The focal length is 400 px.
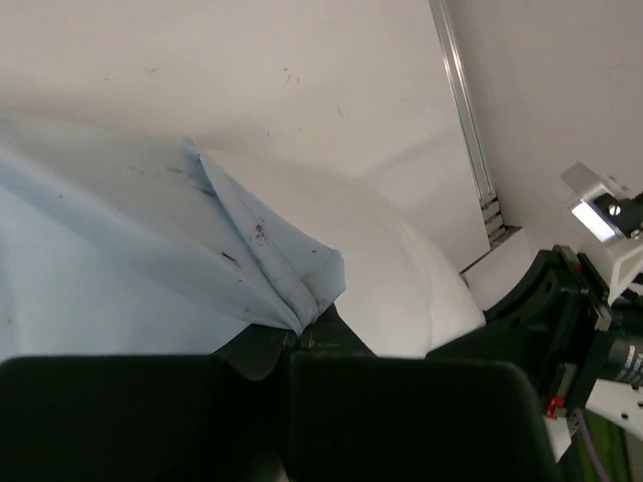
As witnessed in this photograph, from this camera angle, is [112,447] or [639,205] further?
[639,205]

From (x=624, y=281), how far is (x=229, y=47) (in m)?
0.461

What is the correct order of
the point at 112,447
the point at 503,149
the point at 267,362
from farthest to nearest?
the point at 503,149 → the point at 267,362 → the point at 112,447

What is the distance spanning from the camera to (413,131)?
24.98 inches

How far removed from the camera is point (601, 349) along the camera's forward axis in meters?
0.235

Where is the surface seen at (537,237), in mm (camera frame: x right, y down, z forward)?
(423, -14, 771)

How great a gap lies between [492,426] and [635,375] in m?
0.290

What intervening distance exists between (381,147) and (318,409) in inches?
23.70

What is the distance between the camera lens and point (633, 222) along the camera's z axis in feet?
0.727

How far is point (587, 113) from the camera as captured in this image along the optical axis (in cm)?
60.1

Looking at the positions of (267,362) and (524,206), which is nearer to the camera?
(267,362)

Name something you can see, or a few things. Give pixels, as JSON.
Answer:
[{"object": "pillowcase", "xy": [121, 261]}]

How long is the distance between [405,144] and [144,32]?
391 mm

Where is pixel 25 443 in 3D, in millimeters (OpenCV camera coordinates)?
(-23, 15, 30)

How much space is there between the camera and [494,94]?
0.705 meters

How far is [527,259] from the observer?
811 mm

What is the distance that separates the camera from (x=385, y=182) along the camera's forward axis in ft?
2.011

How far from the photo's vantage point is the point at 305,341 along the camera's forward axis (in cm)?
8.7
